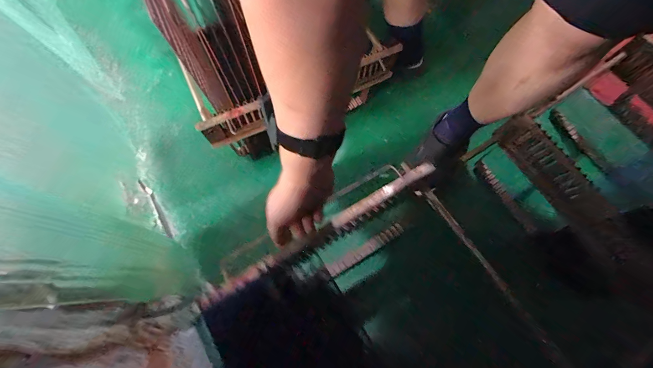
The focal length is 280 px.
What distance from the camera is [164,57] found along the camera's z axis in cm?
79.9

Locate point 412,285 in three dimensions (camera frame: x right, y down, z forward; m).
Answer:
(0.164, 0.193, 0.523)

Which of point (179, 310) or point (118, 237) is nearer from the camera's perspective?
point (179, 310)

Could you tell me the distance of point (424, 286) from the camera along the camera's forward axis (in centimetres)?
51.0

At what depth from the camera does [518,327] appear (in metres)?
0.37

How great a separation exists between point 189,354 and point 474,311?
46.3cm

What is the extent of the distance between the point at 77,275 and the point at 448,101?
81.5 centimetres

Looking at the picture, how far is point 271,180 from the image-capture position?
65.9cm

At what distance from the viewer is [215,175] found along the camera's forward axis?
2.192ft

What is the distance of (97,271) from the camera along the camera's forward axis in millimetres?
533

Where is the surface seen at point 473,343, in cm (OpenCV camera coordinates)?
(21.1, 22.8, 39.5)

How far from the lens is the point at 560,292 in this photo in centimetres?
36.8

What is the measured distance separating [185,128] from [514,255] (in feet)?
2.53

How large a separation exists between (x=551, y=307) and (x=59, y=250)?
32.10 inches

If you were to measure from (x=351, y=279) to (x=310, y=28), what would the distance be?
19.63 inches

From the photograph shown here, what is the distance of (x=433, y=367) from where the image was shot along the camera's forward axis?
0.41m

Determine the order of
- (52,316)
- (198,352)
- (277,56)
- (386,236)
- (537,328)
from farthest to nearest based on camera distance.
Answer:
(386,236) → (198,352) → (537,328) → (52,316) → (277,56)

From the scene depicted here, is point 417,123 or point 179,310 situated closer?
point 179,310

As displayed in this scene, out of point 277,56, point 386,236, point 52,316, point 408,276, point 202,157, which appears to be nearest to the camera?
point 277,56

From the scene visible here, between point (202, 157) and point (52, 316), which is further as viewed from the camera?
point (202, 157)

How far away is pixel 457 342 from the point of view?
0.41m

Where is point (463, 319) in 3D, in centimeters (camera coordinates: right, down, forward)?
(21.4, 21.2, 42.9)

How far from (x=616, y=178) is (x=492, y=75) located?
0.26 meters
